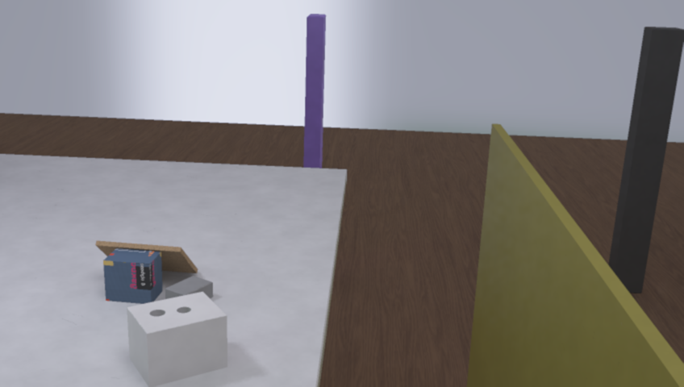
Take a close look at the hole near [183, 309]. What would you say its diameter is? Roughly 1.7 centimeters.
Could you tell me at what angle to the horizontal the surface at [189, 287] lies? Roughly 1 deg.
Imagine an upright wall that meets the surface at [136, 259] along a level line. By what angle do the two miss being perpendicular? Roughly 1 deg.
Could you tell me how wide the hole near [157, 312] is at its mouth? Roughly 1.9 centimeters.
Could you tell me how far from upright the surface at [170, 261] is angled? Roughly 49 deg.
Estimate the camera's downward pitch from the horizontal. Roughly 17 deg.
